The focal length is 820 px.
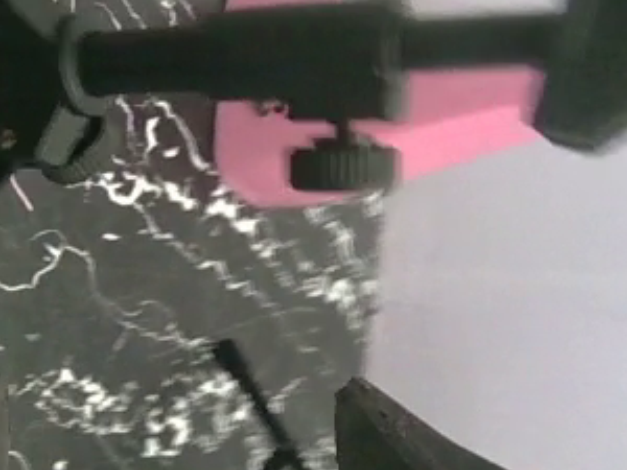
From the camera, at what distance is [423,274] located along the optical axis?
0.758 m

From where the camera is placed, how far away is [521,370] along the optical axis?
703 millimetres

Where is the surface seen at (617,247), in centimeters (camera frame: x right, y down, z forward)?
(24.6, 1.2, 72.0)

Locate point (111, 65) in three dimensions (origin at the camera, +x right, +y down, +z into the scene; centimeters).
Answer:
(-4.3, -3.6, 17.1)

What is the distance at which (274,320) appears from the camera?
0.539m

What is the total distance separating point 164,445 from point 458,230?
1.411 feet

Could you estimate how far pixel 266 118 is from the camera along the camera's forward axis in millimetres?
447

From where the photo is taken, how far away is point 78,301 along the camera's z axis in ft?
1.100

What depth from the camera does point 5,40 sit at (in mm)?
168

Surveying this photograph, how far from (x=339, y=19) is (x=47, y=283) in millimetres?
203

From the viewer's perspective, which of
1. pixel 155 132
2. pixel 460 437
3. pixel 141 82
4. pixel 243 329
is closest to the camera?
pixel 141 82

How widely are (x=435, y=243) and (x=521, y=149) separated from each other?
113mm

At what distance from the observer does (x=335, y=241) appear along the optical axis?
25.77 inches

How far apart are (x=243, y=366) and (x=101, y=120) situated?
0.283 metres

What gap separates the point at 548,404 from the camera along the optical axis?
687 mm

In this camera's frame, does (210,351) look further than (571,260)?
No

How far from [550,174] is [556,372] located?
0.580 feet

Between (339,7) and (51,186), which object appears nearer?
(339,7)

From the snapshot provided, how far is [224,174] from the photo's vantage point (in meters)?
0.460

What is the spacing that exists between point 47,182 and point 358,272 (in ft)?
1.397

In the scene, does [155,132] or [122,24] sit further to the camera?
[155,132]

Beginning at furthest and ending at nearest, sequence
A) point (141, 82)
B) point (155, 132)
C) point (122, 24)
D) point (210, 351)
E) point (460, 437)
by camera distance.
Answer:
point (460, 437) > point (210, 351) > point (155, 132) > point (122, 24) > point (141, 82)

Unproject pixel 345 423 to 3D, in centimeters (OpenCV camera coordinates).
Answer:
(0.5, 3.2, 14.0)
